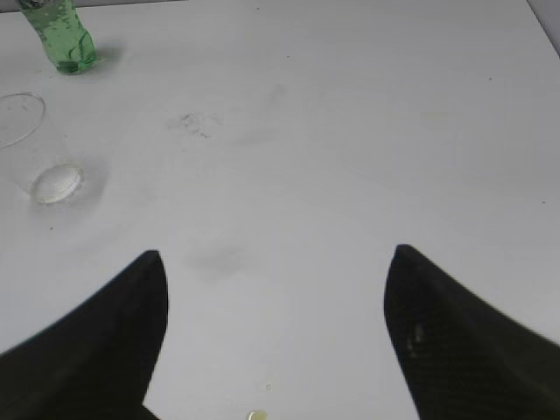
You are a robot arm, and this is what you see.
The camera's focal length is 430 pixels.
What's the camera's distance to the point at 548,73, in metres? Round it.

0.48m from the camera.

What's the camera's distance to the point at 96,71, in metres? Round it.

0.57m from the camera.

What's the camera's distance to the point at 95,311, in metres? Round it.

0.09m from the camera.

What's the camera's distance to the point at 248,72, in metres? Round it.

0.54m from the camera.

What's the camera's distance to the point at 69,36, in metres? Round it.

0.54m from the camera.

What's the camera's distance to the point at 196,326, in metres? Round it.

0.34m from the camera.

